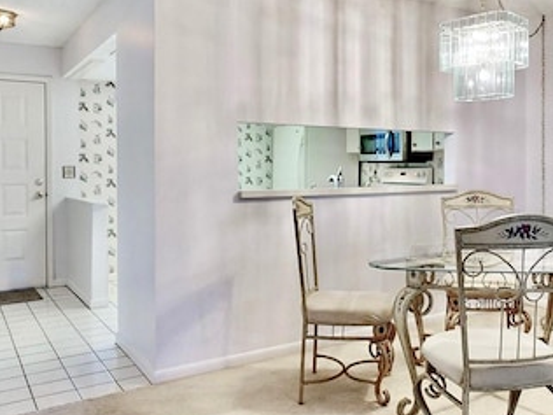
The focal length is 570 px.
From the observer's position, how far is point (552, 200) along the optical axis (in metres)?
4.31

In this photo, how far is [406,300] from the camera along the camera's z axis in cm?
247

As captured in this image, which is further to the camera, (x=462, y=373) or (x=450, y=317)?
(x=450, y=317)

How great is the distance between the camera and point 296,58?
3571mm

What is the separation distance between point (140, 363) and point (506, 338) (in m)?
2.15

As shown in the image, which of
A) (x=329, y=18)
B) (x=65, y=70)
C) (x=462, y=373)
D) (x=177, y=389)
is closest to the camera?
(x=462, y=373)

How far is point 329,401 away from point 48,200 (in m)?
4.08

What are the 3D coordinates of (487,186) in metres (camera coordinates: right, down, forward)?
(1.72, -0.17, 4.45)

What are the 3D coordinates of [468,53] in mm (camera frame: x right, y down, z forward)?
(998, -802, 2823)

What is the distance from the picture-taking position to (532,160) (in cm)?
443

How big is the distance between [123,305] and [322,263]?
126 cm

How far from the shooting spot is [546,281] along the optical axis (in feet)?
8.66

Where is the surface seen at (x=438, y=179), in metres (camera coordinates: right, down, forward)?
(1.27, -0.22, 4.33)

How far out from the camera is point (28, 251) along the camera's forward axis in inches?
231

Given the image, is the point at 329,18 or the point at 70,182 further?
the point at 70,182

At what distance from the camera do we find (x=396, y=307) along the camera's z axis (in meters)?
2.53

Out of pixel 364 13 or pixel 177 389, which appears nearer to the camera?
pixel 177 389

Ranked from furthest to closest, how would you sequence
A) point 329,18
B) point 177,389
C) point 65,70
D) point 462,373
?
1. point 65,70
2. point 329,18
3. point 177,389
4. point 462,373

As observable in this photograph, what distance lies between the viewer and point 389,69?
156 inches

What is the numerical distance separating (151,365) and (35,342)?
1194 mm

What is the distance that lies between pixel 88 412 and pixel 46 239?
11.1ft

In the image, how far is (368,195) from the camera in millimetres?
3875

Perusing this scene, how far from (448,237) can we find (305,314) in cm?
116
